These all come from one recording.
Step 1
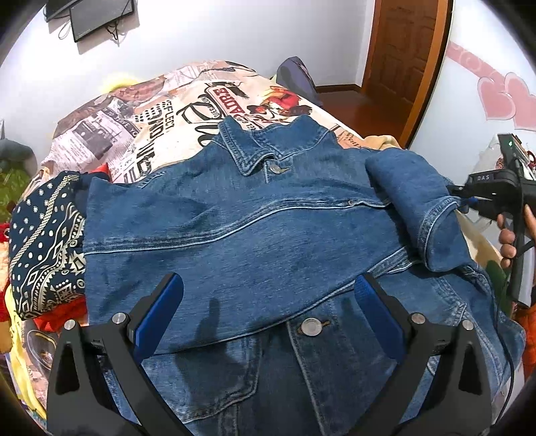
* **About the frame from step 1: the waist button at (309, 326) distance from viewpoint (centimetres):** 14.2
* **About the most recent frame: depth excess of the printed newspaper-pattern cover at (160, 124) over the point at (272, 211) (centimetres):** 20.3
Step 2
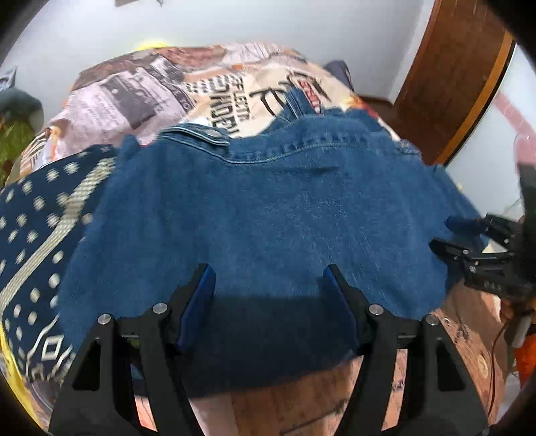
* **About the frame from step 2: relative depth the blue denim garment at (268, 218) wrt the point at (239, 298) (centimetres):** 3.5
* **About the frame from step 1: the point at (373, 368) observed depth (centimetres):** 10.7
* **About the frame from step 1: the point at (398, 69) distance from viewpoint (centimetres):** 116.8
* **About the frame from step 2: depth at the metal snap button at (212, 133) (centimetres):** 17.7
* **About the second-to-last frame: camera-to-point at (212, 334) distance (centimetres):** 13.9
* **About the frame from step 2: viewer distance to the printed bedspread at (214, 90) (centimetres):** 35.2
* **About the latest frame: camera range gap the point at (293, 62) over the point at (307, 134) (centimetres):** 22.1
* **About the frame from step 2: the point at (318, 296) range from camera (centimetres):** 12.4
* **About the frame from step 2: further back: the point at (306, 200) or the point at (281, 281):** point at (306, 200)
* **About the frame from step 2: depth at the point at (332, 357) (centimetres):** 10.7
